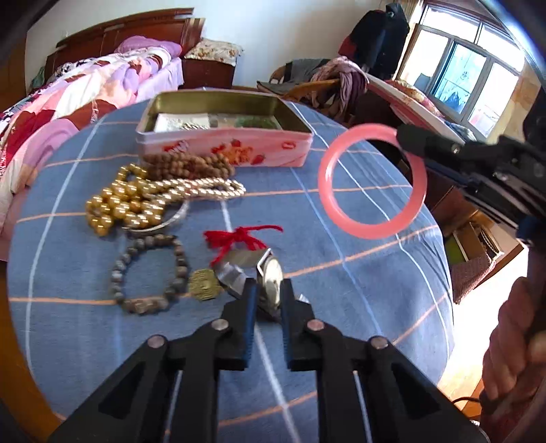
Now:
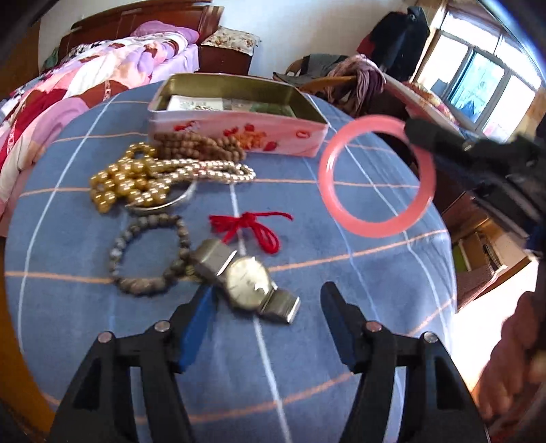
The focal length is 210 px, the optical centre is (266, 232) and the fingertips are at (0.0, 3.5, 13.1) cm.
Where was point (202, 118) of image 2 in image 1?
[189, 137]
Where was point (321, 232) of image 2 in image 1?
[313, 241]
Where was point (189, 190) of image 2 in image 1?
[182, 209]
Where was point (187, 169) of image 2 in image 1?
[178, 189]
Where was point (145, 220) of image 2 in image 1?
[142, 241]
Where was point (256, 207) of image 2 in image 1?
[248, 221]
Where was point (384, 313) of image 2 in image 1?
[379, 313]
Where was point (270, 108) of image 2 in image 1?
[255, 121]
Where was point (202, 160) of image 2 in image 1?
[193, 179]
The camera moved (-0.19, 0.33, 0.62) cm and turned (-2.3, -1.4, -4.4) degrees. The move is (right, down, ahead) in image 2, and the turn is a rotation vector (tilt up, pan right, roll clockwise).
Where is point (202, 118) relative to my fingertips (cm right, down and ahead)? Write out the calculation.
Same point in image 1: (189, 137)
Lens distortion: too large to triangulate
Depth by eye ≈ 16.6 cm
Right of the camera ≈ -5.9 cm
Down from the camera ≈ -10.5 cm
From the fingertips = (right, down, depth) − fingertips = (-5.9, -10.5, 16.6) − (0.0, 3.5, 13.1) = (-5.9, -14.0, 3.5) cm
Between the fingers? no
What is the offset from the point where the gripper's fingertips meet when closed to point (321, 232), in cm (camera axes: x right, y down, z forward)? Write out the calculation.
Same point in image 1: (313, 241)
Lens distortion: small
Without the rotation = (313, 241) rotated by (2.3, 1.4, 4.4) degrees = (318, 236)
Shift in y = 236 − 232 = 4 px, too small to triangulate
Depth by eye ≈ 17.3 cm
Right of the camera ≈ 4.7 cm
Down from the camera ≈ 0.0 cm
From the fingertips = (right, down, depth) − fingertips = (4.7, 0.0, 17.3) − (0.0, 3.5, 13.1) = (4.7, -3.5, 4.2) cm
Between the fingers? no
